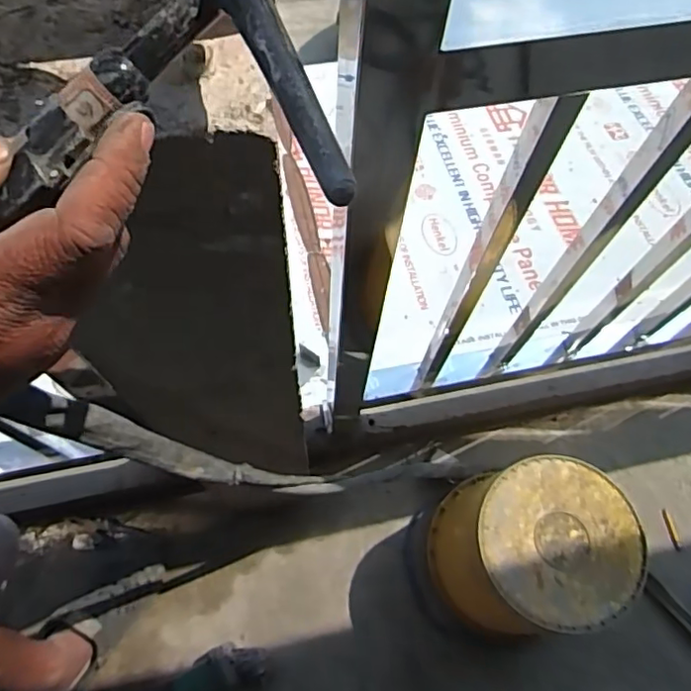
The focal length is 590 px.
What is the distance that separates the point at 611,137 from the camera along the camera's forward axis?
1667mm

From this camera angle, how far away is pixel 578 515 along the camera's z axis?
0.85m

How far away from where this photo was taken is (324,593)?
1.08 metres

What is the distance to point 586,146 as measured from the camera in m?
1.65

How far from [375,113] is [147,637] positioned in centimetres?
120.9

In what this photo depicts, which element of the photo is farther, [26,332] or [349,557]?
[349,557]

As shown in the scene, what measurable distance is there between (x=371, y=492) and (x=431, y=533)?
132 mm

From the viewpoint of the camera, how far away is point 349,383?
1167 mm

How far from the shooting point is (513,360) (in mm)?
981

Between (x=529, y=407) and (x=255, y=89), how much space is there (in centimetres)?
102.9

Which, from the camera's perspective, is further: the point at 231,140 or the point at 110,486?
the point at 110,486

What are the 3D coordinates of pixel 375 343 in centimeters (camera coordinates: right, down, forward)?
(6.4, -0.5, 124.8)

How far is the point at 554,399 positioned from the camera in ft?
3.85

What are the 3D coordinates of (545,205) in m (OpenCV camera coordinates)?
(0.515, -0.360, 1.520)

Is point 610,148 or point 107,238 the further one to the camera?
point 610,148

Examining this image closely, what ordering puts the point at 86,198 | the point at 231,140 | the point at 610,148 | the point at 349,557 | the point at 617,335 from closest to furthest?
1. the point at 86,198
2. the point at 231,140
3. the point at 617,335
4. the point at 349,557
5. the point at 610,148

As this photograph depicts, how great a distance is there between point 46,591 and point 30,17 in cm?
111.4

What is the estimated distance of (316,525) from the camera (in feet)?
3.65

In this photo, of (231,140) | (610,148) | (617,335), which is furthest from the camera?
(610,148)

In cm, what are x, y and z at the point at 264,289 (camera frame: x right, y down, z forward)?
(-5.2, -3.6, 37.9)

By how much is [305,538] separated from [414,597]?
0.23 metres

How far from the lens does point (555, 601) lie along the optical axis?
0.80 metres

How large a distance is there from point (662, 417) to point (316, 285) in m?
0.80
